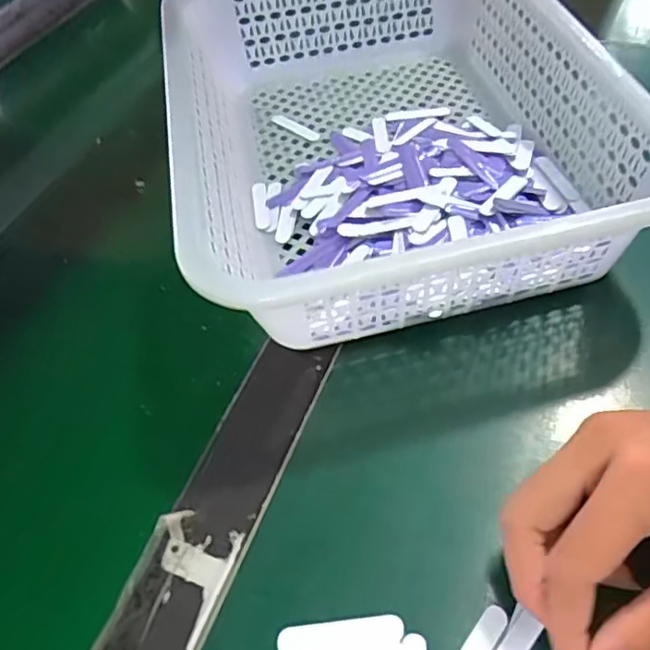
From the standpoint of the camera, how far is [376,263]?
268mm

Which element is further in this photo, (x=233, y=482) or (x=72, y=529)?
(x=72, y=529)

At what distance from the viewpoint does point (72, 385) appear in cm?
63.1

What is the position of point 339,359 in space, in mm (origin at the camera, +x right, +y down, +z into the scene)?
(9, 19, 345)

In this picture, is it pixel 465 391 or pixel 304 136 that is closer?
pixel 465 391

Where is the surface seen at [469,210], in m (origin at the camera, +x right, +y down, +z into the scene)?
(0.089, -0.070, 0.369)

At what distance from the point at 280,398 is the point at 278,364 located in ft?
0.072

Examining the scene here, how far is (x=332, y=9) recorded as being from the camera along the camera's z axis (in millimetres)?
514

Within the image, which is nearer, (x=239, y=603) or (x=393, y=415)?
(x=239, y=603)

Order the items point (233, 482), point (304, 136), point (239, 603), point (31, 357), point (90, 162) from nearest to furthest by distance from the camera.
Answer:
point (239, 603) < point (233, 482) < point (304, 136) < point (90, 162) < point (31, 357)

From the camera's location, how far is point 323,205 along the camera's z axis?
16.31 inches

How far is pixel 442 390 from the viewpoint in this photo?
325 mm

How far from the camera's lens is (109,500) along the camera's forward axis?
64.3 cm

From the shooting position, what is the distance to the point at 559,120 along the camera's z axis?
0.404 m

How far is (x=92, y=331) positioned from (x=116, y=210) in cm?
12.3

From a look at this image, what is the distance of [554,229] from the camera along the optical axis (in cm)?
26.9

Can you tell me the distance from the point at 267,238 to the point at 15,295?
32.2 cm

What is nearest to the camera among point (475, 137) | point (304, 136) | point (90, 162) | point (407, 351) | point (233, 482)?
point (233, 482)

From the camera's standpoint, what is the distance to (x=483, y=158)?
41.0 centimetres

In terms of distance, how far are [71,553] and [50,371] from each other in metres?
0.180

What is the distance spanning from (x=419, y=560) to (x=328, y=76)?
411 millimetres

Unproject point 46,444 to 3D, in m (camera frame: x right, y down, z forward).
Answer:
(-0.269, 0.117, 0.636)

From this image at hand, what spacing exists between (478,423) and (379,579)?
0.302 feet
